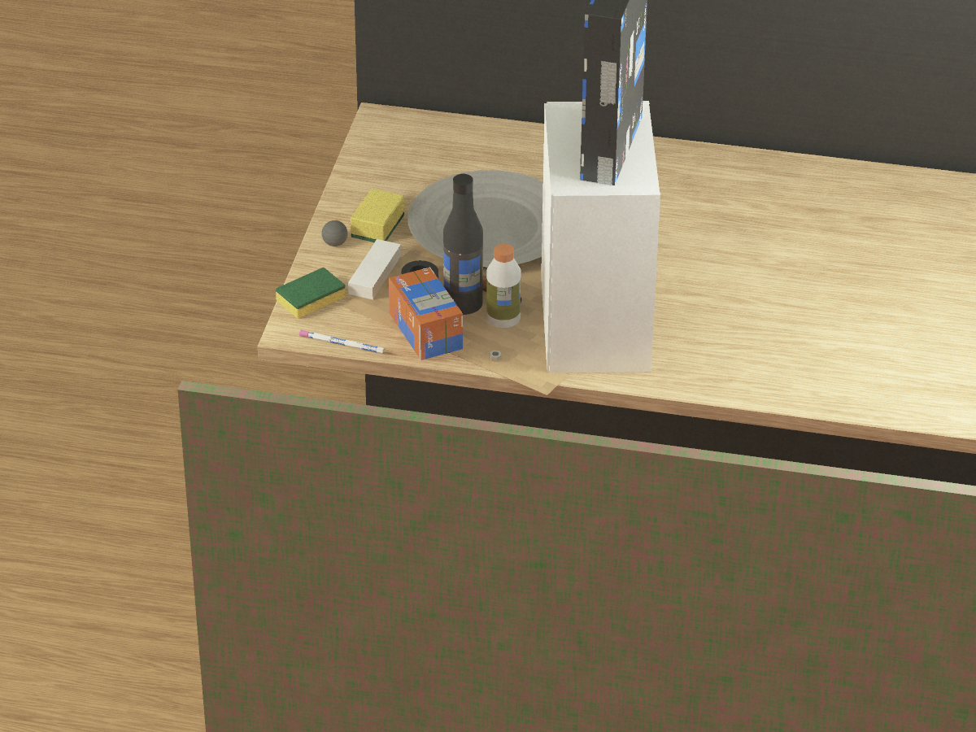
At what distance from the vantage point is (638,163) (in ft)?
13.496

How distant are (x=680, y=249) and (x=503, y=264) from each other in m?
0.359

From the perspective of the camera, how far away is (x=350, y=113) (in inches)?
240.65

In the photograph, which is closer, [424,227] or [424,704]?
[424,704]

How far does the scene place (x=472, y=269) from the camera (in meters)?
4.312

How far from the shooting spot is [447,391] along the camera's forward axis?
5.195 metres

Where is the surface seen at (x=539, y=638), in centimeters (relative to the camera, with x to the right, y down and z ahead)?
(7.4, 38.9, 407.2)

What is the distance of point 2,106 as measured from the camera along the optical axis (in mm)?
6126

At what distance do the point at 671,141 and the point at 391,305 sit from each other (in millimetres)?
659

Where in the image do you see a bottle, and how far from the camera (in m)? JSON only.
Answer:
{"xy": [503, 288], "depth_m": 4.289}

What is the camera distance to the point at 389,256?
14.560 ft

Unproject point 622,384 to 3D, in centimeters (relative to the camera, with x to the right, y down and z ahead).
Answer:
(20.0, 2.7, 423.3)

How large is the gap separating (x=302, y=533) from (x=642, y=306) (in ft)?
1.978

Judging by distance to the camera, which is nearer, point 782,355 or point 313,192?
point 782,355

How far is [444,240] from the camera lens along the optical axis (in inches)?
169.17

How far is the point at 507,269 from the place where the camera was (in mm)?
4277

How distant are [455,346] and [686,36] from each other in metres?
0.712

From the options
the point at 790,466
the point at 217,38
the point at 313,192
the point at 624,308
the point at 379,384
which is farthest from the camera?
the point at 217,38
